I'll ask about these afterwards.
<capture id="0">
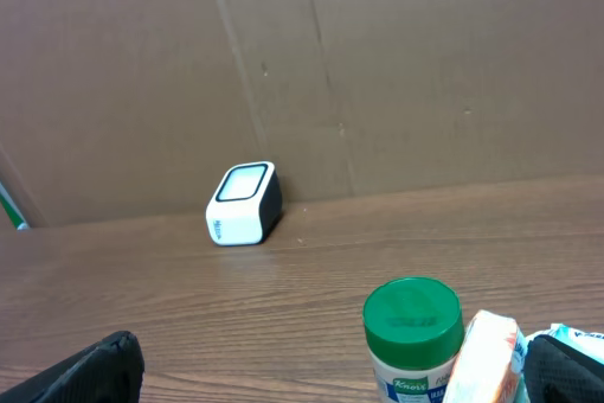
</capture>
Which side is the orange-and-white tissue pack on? Right.
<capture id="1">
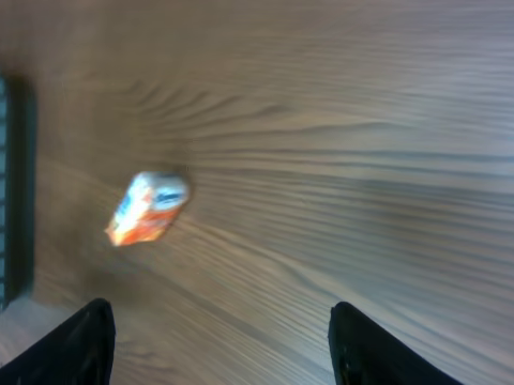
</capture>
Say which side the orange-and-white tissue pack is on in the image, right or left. Left.
